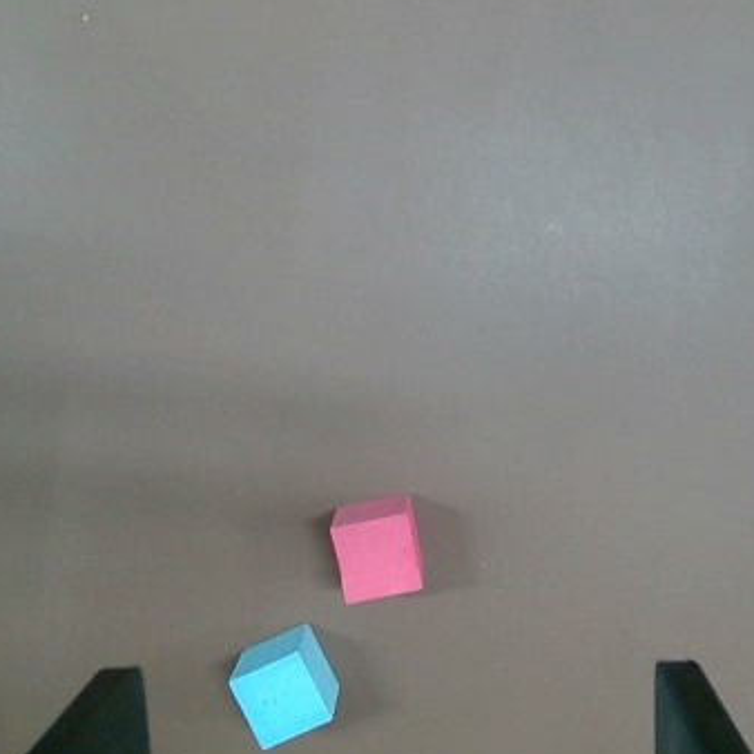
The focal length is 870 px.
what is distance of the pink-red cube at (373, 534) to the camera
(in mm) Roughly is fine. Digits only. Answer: 634
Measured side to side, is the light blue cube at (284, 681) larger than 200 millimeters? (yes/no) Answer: no
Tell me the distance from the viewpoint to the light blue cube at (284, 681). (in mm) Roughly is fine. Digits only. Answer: 644
